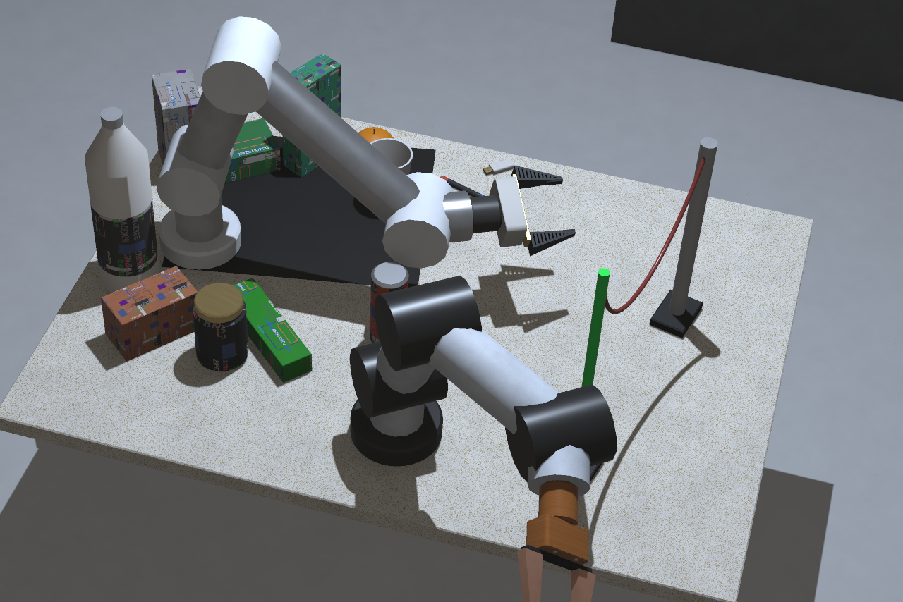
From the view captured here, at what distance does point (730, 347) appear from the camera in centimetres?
263.4

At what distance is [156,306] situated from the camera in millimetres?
2532

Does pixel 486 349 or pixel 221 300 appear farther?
pixel 221 300

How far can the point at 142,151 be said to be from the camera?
2.509 m

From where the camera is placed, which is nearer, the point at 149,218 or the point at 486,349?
the point at 486,349

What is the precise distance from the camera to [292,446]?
8.077ft

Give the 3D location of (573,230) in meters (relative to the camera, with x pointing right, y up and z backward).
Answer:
(0.175, 0.102, -2.582)

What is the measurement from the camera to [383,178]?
2.506 meters

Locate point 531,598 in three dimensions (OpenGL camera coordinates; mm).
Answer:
(91, -339, -2038)

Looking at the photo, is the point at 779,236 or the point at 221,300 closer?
the point at 221,300

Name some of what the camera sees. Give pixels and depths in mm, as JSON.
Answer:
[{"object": "box", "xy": [274, 334], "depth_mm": 2560}]

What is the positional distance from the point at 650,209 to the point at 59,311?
92.9 cm

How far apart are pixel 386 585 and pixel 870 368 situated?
1076 mm

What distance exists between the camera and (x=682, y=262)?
2.580 metres

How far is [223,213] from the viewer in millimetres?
2734

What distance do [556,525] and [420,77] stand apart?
2.132 m

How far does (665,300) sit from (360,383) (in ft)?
1.755

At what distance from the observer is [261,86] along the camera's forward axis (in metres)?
2.442
